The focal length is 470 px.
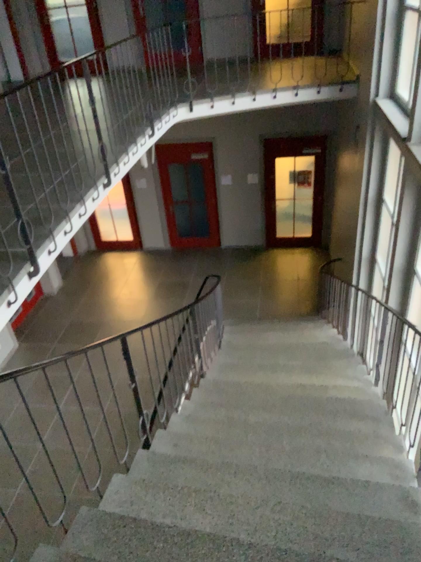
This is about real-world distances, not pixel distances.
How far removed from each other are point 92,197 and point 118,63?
4.07 ft

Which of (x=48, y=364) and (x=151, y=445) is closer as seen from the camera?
(x=48, y=364)

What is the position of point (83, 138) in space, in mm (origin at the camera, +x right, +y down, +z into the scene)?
(-973, -1052, 3625)

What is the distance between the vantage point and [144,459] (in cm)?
273

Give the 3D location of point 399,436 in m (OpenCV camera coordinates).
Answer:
(1.29, 1.10, 3.20)

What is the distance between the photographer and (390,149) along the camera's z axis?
4516 mm

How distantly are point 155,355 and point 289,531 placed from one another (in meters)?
1.41

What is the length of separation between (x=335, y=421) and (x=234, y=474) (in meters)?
1.14

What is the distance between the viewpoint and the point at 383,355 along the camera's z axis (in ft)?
12.7

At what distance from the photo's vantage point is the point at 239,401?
386cm

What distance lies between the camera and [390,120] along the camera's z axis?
4.62 meters

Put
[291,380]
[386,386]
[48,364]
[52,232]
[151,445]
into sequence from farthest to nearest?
[291,380], [386,386], [52,232], [151,445], [48,364]

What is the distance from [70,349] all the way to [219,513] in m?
1.06

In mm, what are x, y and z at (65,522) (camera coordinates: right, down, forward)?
(-628, 1080, 2053)

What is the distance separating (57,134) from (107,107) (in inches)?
40.4

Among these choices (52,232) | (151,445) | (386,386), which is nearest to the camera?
(151,445)

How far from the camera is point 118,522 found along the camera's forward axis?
213 cm

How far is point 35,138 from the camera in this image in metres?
2.89

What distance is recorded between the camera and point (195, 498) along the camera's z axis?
2.36 meters

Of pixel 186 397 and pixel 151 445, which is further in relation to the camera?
pixel 186 397

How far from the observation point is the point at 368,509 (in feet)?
7.61

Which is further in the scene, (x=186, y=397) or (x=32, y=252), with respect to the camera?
(x=186, y=397)

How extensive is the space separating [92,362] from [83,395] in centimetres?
17
